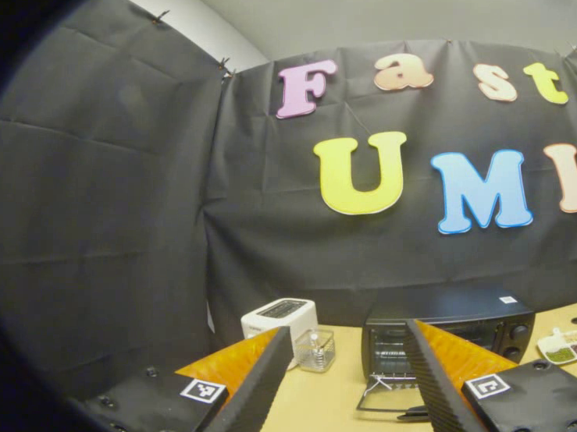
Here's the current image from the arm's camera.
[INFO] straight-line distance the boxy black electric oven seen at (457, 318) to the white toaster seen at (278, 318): 41.3 centimeters.
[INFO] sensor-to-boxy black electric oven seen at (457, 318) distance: 35.7 centimeters.
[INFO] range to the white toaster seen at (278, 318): 57.6 centimeters.
